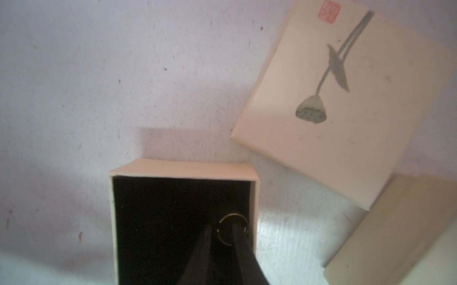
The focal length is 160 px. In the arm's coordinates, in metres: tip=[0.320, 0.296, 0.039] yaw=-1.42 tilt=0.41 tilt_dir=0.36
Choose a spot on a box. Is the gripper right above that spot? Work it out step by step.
Box: at (150, 259)
Spot straight below the gripper: (224, 225)
Offset right in the image ≈ -0.051 m
Offset up in the image ≈ -0.027 m
Image right, in the arm's axes = (cos(yaw), sin(yaw)) = (cos(-1.42), sin(-1.42)) = (0.150, -0.989)
Image up, in the arm's axes = (-sin(yaw), cos(yaw)) = (0.989, 0.150)
Move = offset right · image right + offset up · image up = -0.051 · (0.150, -0.989) + (-0.027) · (0.989, 0.150) = (-0.034, 0.046) m
New position = tip + move = (0.320, 0.296) + (-0.034, 0.046) = (0.286, 0.342) m
Length of the move = √((-0.034)² + 0.046²) = 0.057 m
Lined up (within 0.02 m)? 0.057 ≥ 0.02, so no
